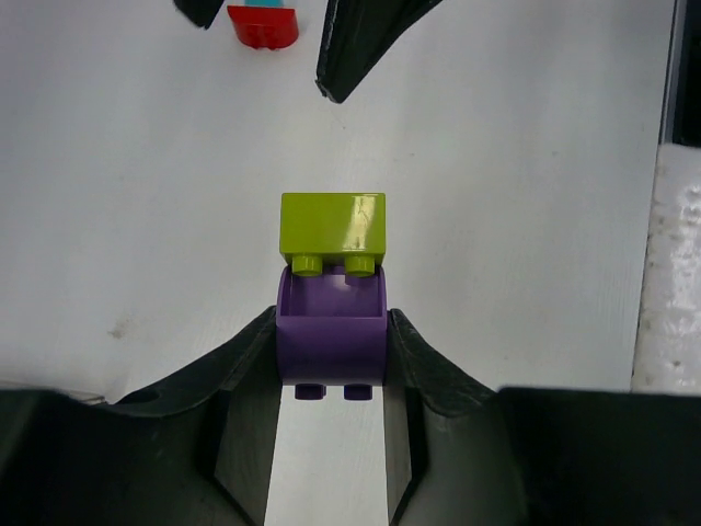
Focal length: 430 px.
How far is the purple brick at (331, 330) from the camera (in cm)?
12.9
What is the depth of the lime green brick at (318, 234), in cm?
12.3
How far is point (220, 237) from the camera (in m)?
0.383
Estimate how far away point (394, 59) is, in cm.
41.0
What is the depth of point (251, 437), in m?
0.094
